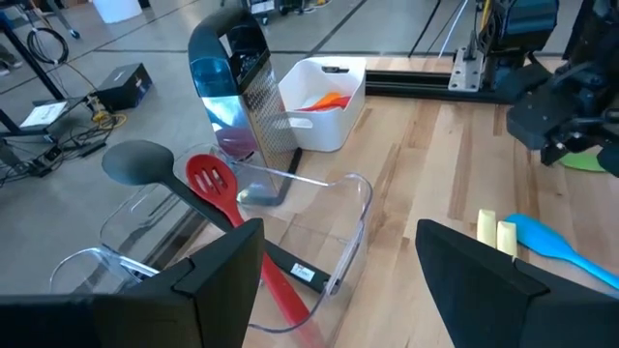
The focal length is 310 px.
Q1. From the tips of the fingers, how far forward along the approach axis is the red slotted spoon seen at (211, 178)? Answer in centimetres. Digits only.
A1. 27.4

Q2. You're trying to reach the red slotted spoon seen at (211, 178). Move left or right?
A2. left

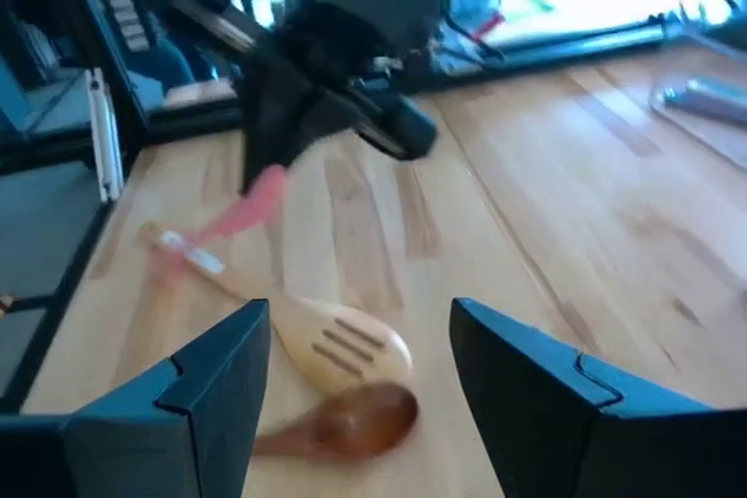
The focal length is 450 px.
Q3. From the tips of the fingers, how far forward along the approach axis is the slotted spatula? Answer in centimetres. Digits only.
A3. 15.8

